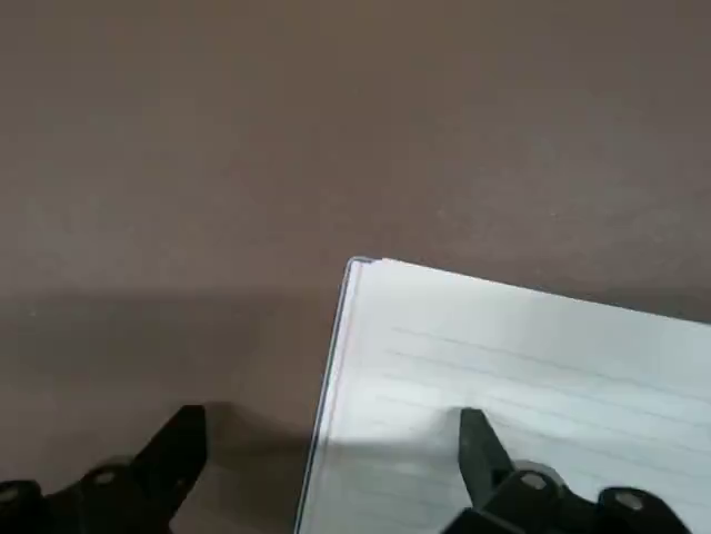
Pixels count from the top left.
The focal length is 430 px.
[request] Give the depth of the surface at x=381, y=279 relative to the camera. Tell me briefly.
[reply] Maybe 0.147 metres.
[request] Give the depth of the surface at x=114, y=362 relative to the camera. Tell me briefly.
[reply] Maybe 0.154 metres.
[request] Give the depth of the surface at x=424, y=359 relative to the camera. Tell me briefly.
[reply] Maybe 0.145 metres.
[request] Give the depth of the surface at x=343, y=97 relative to the camera. Tell me briefly.
[reply] Maybe 0.151 metres.
[request] Give the depth of the surface at x=478, y=180 relative to the camera. Tell me briefly.
[reply] Maybe 0.149 metres.
